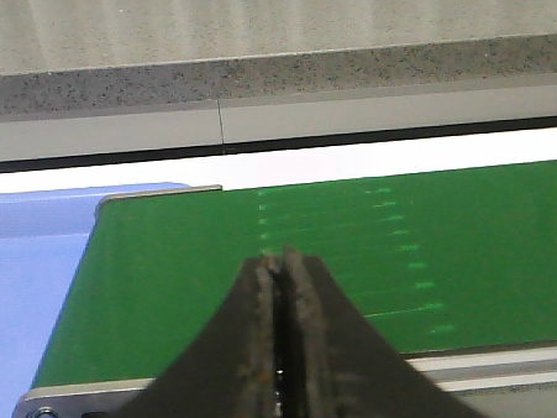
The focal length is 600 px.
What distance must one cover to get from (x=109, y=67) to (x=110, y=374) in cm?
33.4

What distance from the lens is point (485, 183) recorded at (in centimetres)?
36.4

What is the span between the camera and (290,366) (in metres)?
0.098

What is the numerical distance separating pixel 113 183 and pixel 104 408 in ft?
1.025

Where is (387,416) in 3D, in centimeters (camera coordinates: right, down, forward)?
(1.1, 2.1, 6.5)

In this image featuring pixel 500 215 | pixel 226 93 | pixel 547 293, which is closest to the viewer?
pixel 547 293

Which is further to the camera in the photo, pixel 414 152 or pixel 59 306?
pixel 414 152

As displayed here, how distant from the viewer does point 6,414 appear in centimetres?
32.8

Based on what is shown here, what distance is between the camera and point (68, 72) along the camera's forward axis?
1.709 feet

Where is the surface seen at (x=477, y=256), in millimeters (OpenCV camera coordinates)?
(99, 23, 306)

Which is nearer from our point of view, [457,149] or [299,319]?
[299,319]

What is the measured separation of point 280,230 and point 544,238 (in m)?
0.137

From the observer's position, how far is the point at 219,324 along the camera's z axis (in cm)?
8.9

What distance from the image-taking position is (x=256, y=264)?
11.2 cm

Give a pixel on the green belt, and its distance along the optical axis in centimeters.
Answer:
(474, 247), 31.3 centimeters

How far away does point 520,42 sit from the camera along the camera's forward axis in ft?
1.731

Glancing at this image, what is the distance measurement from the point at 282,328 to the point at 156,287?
21.2 centimetres

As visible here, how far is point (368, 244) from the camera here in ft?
1.054
